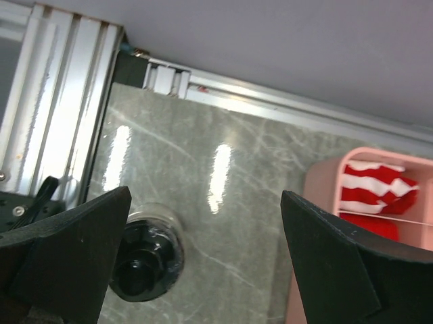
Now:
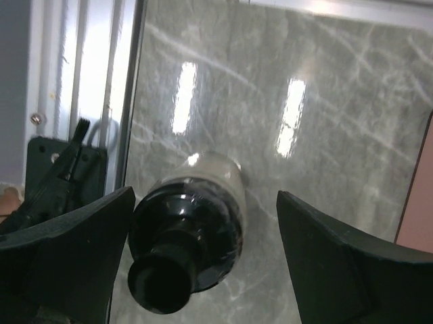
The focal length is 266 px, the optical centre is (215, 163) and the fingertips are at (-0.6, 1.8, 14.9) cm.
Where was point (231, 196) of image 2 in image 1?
[177, 230]
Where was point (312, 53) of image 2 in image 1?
[228, 134]
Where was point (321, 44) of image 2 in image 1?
[234, 129]
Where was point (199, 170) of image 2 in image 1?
[152, 213]
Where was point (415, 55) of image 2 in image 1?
[291, 139]
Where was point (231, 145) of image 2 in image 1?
[171, 198]
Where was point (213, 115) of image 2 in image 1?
[158, 175]
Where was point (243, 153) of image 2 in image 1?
[181, 204]
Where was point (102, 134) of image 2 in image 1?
[62, 190]
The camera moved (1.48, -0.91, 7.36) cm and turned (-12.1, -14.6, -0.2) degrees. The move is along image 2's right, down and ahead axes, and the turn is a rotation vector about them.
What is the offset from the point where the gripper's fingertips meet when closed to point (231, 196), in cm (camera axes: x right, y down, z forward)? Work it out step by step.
Match in image 1: (177, 230)
Lens distortion: small
With the camera's turn undone = (177, 230) rotated by (12.1, 14.6, 0.2) degrees = (245, 172)
Shift in y = 172 − 196 = -24 px
Pixels from centre = 172 − 163 = 9 px
Depth = (focal length × move down − pixels from centre × move ahead) ÷ shift = (266 × (-0.91) − 9 × 7.36) ÷ (-24) = (-242.06 − 66.24) ÷ (-24) = -308.3 ÷ (-24) = 12.8 cm
Right of the camera = (x − centre x) × depth ÷ focal length = (231 − 215) × 12.8 ÷ 266 = 0.8 cm
Down from the camera = (y − centre y) × depth ÷ focal length = (196 − 163) × 12.8 ÷ 266 = 1.6 cm
Offset = (right, down, depth) − fingertips = (0.8, 1.6, 12.8) − (-0.6, 1.8, 14.9) = (1.4, -0.2, -2.1) cm
If I closed now, would that point be between the fingertips? maybe
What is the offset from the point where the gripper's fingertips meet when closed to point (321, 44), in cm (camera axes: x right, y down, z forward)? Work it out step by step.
Match in image 1: (234, 129)
Lens distortion: small
With the camera's turn undone = (234, 129) rotated by (12.1, 14.6, 0.2) degrees = (308, 66)
Shift in y = 66 − 44 = 22 px
Pixels from centre = 66 − 163 = -97 px
Depth = (focal length × move down − pixels from centre × move ahead) ÷ shift = (266 × (-0.91) − (-97) × 7.36) ÷ 22 = (-242.06 − (-713.92)) ÷ 22 = 471.86 ÷ 22 = 21.4 cm
Right of the camera ≈ 8.7 cm
Down from the camera ≈ -9.8 cm
Offset = (right, down, depth) − fingertips = (8.7, -9.8, 21.4) − (-0.6, 1.8, 14.9) = (9.3, -11.6, 6.5) cm
If I closed now, would that point be between the fingertips? no
